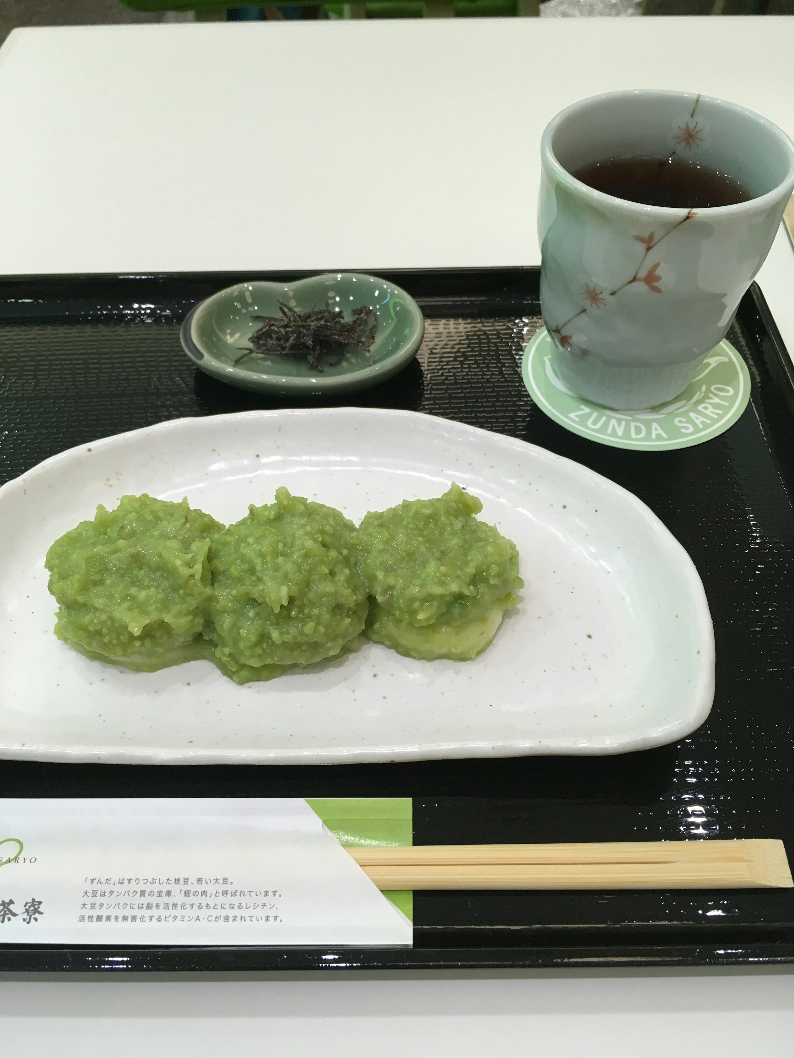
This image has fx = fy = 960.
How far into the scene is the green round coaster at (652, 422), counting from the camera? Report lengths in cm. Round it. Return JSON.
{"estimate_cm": 37}
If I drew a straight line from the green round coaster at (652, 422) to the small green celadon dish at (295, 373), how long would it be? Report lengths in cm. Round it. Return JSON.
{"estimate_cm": 14}
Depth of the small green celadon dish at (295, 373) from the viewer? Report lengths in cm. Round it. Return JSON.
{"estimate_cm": 38}
